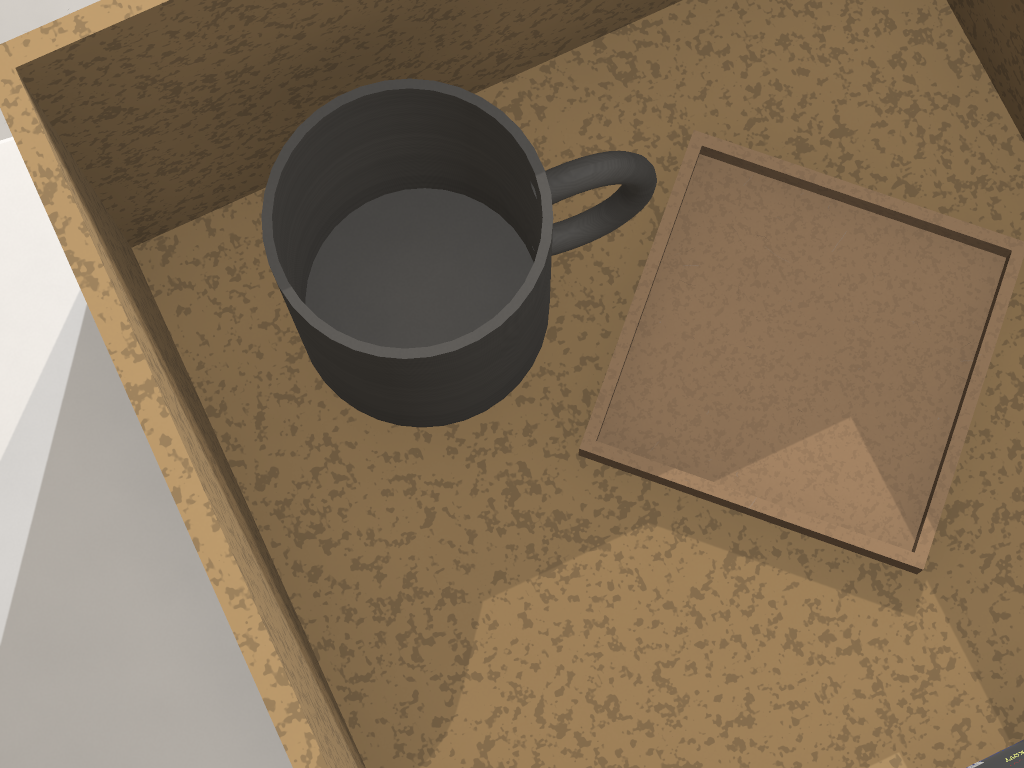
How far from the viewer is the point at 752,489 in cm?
69.5

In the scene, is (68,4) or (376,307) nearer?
(376,307)

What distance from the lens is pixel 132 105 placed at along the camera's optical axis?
1.998ft

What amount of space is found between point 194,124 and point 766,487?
21.5 centimetres

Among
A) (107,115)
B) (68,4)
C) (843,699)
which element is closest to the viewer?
(107,115)

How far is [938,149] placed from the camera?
722mm

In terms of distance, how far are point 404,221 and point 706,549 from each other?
146 millimetres

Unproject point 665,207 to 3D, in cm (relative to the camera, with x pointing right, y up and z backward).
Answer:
(5.1, 5.9, -71.9)

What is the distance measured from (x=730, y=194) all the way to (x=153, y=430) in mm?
255

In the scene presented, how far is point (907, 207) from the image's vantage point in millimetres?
706

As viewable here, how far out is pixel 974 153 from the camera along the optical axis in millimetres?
722

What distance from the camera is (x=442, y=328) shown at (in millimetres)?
706

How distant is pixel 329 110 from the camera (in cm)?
62.2

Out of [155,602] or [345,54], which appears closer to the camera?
[345,54]

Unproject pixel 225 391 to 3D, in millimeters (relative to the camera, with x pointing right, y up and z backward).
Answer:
(-94, -2, -706)

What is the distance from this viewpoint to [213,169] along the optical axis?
2.244ft

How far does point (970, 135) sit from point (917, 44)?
0.036 metres
